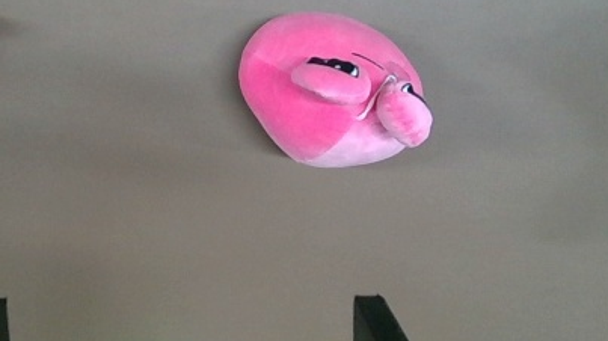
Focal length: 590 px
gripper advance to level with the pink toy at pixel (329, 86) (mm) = 306
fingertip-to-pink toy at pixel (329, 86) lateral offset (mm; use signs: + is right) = +100
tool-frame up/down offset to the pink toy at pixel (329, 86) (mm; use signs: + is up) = +29
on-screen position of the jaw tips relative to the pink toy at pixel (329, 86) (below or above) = below
